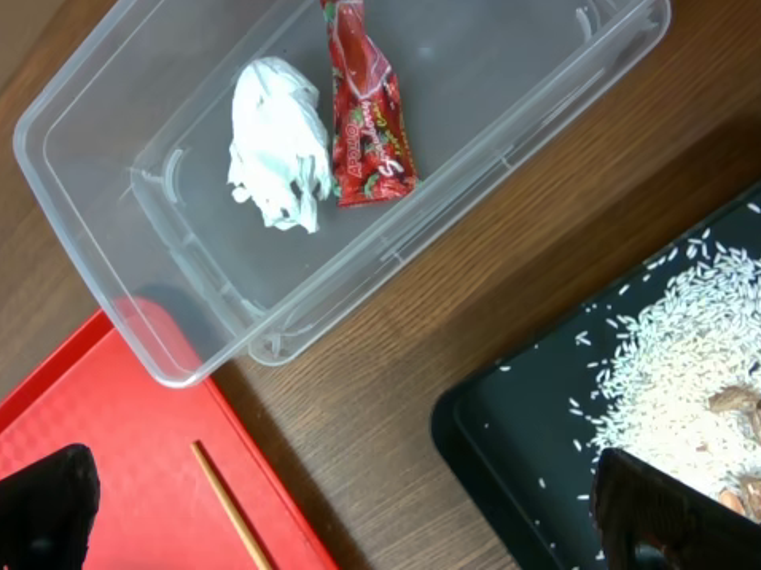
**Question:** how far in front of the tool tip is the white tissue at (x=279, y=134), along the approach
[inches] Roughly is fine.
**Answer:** The white tissue at (x=279, y=134) is 10 in ahead.

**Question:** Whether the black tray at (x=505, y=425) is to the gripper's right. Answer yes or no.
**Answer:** Yes.

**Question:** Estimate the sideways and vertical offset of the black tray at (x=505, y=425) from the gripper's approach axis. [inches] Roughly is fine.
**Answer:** Move the gripper 4 in right and 5 in down.

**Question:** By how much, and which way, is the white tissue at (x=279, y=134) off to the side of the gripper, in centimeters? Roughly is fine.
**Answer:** Maybe 4 cm left.

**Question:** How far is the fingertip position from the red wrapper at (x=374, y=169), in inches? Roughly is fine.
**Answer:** 9 in in a straight line.

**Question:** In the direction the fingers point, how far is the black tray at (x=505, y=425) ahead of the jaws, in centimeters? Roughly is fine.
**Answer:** Around 17 cm forward.

